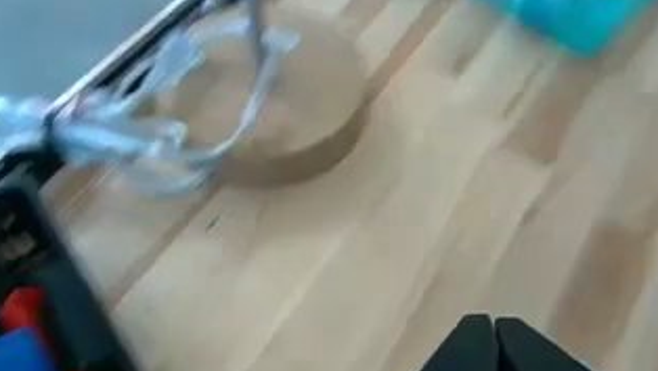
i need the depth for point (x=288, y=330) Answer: Approximately 39 cm.
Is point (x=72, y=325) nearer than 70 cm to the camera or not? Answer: Yes.
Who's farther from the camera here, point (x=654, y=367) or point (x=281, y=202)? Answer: Point (x=281, y=202).
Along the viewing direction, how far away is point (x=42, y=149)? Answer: Approximately 44 cm.
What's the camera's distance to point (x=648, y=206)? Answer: Approximately 44 cm.
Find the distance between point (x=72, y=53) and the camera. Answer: Approximately 187 cm.
